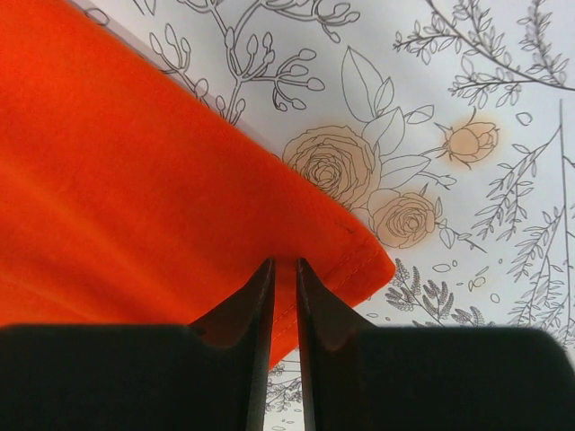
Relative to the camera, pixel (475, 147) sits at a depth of 13.4 centimetres.
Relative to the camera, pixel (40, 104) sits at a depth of 11.2 centimetres.
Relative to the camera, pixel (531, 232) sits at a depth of 15.7 centimetres.
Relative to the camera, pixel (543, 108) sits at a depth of 12.8 centimetres.
